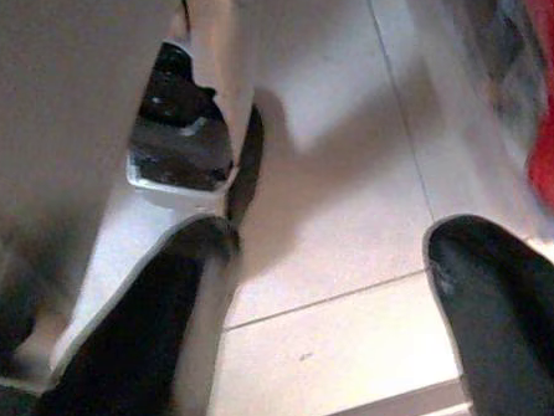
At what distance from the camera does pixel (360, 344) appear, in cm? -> around 61.0 centimeters
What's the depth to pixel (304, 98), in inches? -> around 23.7 inches
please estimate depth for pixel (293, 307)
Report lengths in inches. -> around 24.5 inches
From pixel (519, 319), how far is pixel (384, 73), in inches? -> around 21.7 inches
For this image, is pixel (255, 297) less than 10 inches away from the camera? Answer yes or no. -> no
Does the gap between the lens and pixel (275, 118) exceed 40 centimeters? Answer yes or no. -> yes
